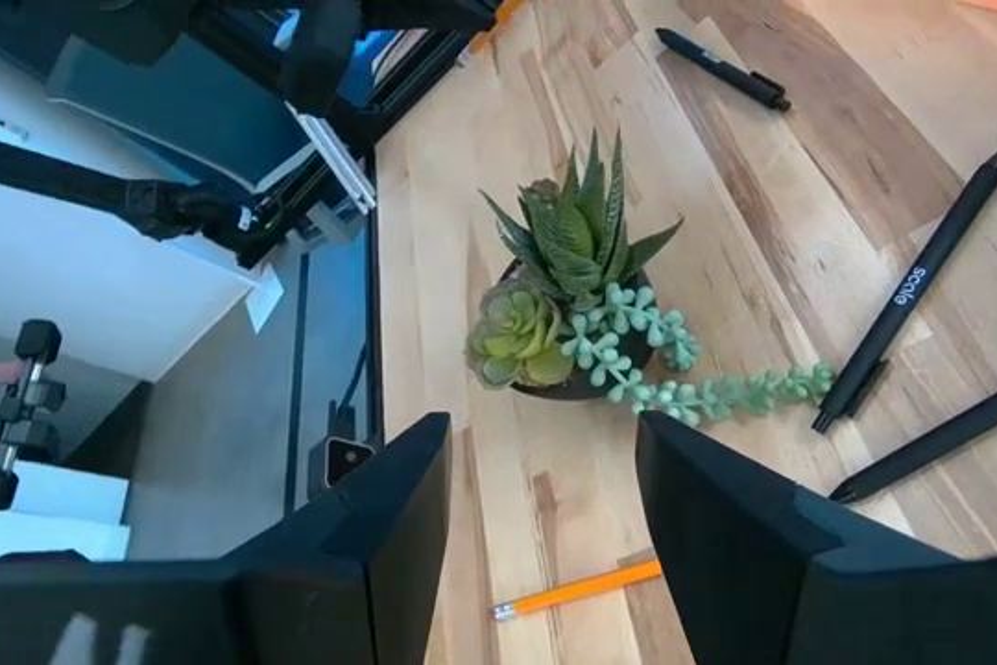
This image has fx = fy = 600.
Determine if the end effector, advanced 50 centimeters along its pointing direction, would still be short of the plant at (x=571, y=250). no
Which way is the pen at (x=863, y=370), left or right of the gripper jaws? right
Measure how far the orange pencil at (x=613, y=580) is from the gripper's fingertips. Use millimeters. 231 millimeters
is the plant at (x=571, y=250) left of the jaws no
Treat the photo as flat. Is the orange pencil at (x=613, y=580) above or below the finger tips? below
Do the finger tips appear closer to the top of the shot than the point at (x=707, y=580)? yes
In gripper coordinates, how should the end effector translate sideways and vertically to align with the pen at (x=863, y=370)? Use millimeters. right by 149 millimeters / down by 51 millimeters
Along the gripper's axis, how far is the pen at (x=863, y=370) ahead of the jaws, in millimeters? 142 millimeters
